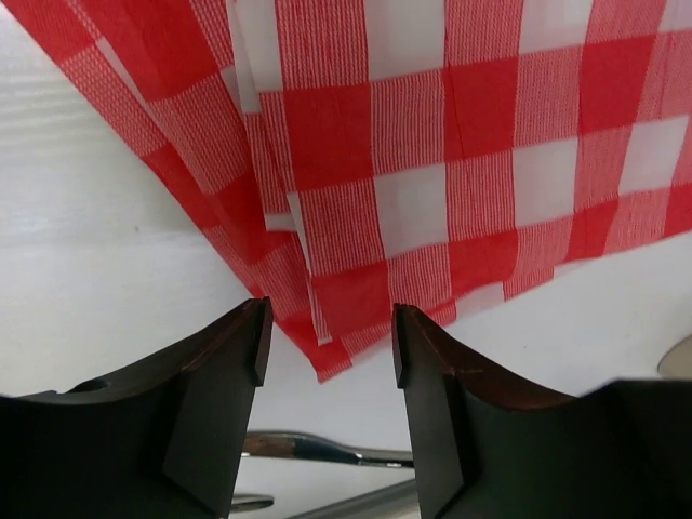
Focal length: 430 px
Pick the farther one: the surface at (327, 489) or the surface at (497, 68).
surface at (327, 489)
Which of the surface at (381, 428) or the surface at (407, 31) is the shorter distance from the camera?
surface at (407, 31)
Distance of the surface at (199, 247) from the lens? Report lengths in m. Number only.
0.157
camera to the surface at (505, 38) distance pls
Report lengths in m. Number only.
0.141
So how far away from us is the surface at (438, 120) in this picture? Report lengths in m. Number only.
0.149
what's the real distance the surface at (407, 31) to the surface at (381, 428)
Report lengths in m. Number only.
0.237
